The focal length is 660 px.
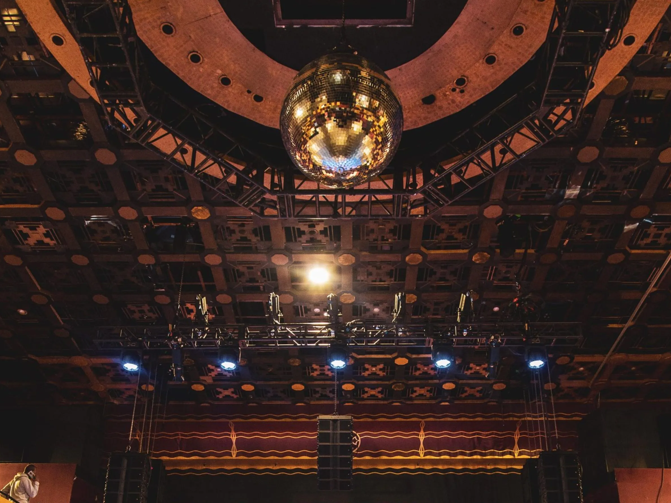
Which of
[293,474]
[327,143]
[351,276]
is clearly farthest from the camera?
[293,474]

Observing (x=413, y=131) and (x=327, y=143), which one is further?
(x=413, y=131)

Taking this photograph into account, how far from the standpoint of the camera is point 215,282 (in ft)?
30.2

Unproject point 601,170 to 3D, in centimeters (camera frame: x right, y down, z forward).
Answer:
(308, -93, 759)

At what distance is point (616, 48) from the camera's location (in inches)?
237

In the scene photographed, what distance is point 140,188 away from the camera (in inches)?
312

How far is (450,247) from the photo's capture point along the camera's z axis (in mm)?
8653

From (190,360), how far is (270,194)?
4509 millimetres

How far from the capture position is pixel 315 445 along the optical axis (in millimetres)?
11247

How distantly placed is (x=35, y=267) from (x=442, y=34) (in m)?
6.19

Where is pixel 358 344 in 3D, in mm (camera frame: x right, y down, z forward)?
(322, 1295, 9129)

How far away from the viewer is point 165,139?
6.80 meters

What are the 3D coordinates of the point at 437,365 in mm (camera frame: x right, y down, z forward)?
(1401, 1567, 9077)

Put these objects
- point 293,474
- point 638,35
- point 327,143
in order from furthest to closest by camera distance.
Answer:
point 293,474 → point 638,35 → point 327,143

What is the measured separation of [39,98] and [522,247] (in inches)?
236

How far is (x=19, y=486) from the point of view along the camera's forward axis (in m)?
8.86

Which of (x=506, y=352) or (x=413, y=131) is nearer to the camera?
(x=413, y=131)

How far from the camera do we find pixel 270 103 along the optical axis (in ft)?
21.6

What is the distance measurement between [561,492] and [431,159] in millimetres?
5724

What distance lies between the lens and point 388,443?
36.8ft

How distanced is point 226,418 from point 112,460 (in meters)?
2.16

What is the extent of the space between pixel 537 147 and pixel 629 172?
1.93 m

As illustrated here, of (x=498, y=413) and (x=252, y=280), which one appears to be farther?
(x=498, y=413)
